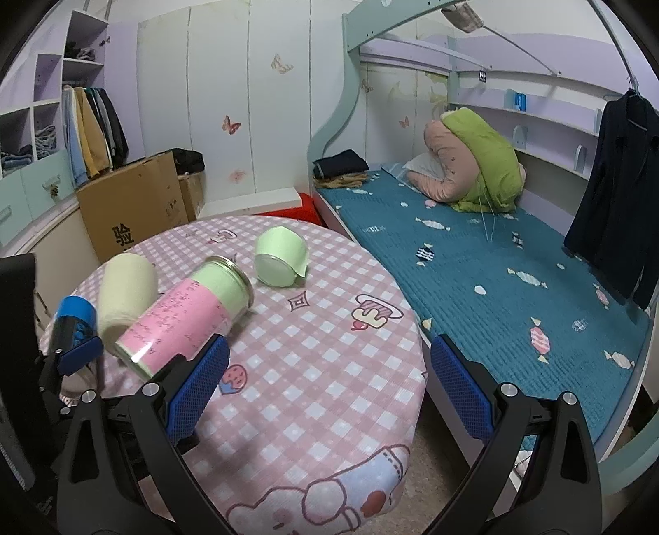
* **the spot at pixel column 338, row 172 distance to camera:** 5 ft
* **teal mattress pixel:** column 515, row 288
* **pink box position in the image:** No pink box in this image
